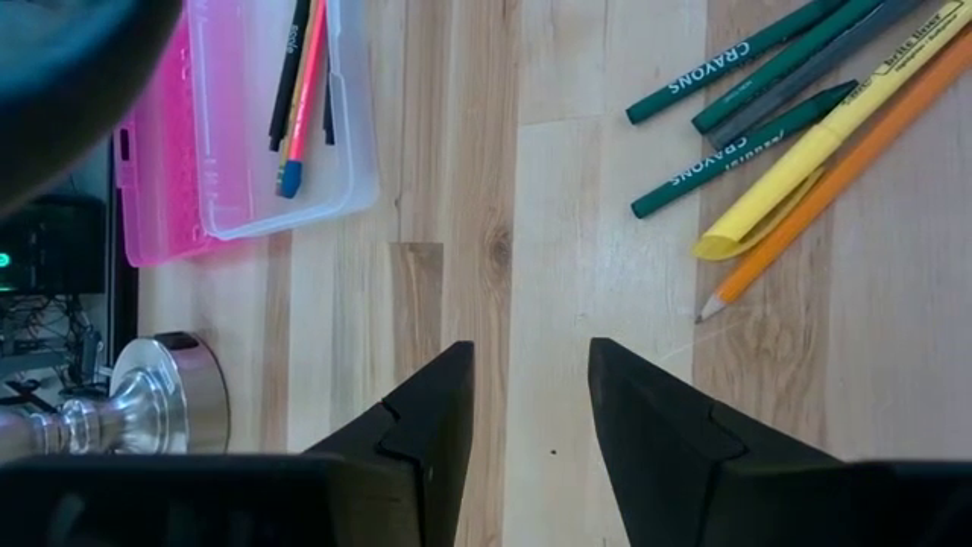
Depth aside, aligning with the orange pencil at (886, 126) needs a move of 12.6 centimetres to the right and 4.7 centimetres up.
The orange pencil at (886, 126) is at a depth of 16.7 centimetres.
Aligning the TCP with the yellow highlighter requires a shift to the right.
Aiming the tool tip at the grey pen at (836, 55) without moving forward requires 11.5 centimetres to the right and 7.1 centimetres up.
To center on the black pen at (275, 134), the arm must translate left.
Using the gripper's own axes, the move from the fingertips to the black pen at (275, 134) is 15.4 centimetres to the left, 3.4 centimetres up and 24.4 centimetres forward.
